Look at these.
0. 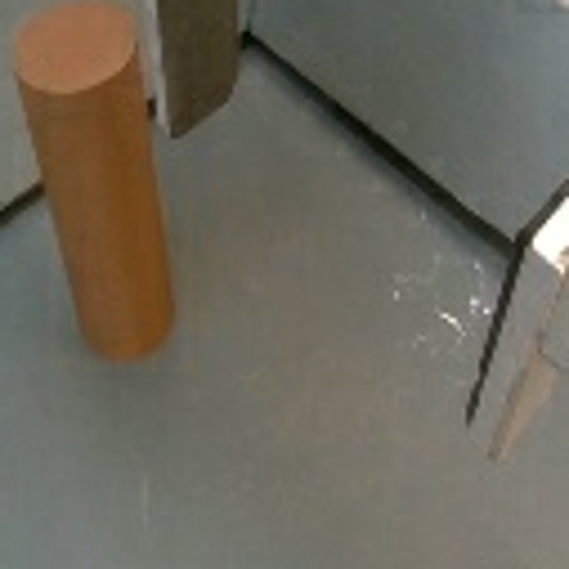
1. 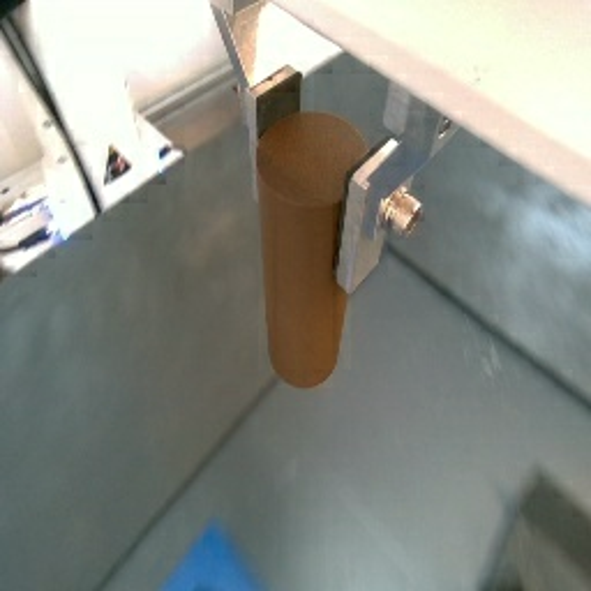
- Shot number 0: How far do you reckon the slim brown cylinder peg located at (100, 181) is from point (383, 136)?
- about 163 mm
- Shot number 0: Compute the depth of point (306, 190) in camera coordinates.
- about 348 mm
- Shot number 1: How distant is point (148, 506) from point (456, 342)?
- about 377 mm
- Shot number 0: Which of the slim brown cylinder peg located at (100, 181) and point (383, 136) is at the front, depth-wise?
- the slim brown cylinder peg located at (100, 181)
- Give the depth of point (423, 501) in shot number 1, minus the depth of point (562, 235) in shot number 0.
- 248 mm
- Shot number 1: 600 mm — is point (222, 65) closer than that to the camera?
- no
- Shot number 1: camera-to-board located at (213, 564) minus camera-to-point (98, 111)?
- about -104 mm
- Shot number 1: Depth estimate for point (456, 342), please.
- about 453 mm
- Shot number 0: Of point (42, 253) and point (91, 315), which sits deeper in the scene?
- point (42, 253)
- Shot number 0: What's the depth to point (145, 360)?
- about 292 mm
